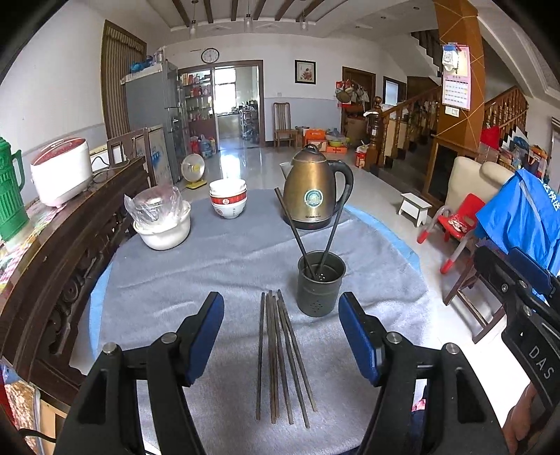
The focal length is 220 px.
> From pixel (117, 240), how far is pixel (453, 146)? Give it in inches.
Around 99.7 in, point to point.
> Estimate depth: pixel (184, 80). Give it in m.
3.181 m.
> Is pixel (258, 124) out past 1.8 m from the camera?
Yes
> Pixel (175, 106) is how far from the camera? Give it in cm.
Maybe 247.5 cm.
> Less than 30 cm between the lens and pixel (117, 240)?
No
